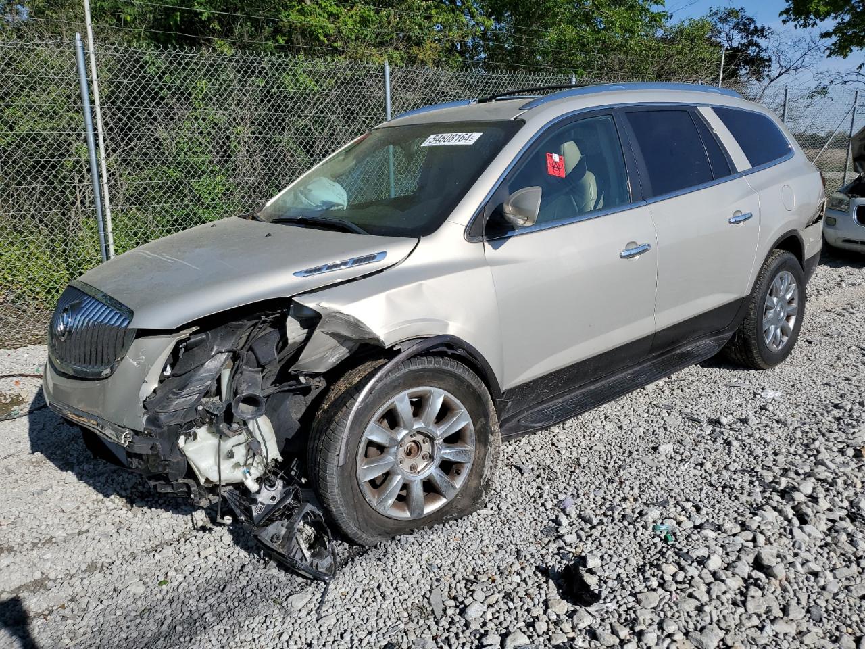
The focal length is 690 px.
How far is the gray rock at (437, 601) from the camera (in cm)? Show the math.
Edge pixels: (433, 588), (438, 618)
Physical span ≈ 12.1 cm
Span in pixels = √((438 - 433)² + (618 - 588)²) = 30 px
Distance = focal length · physical span / span in pixels = 690 · 12.1 / 30 = 278.3 cm
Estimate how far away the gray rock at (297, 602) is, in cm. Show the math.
Edge pixels: (286, 603), (312, 594)
Physical span ≈ 11.3 cm
Span in pixels = √((312 - 286)² + (603 - 594)²) = 28 px
Distance = focal length · physical span / span in pixels = 690 · 11.3 / 28 = 278.5 cm
